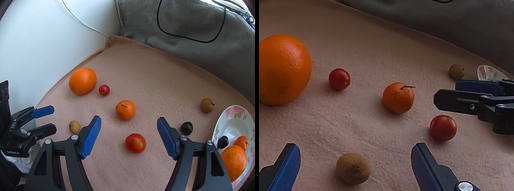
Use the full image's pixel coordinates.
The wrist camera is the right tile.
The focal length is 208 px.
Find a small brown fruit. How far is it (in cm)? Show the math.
Pixel: (352, 168)
Opposite edges: (336, 163), (370, 175)
Apparent size = √((370 - 336)² + (175 - 163)²) = 36 px
Physical size ≈ 2.8 cm
Depth = focal length · physical size / apparent size = 208 · 2.8 / 36 = 16.2 cm
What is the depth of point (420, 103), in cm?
26.6
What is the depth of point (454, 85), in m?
0.327
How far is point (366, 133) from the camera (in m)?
0.203
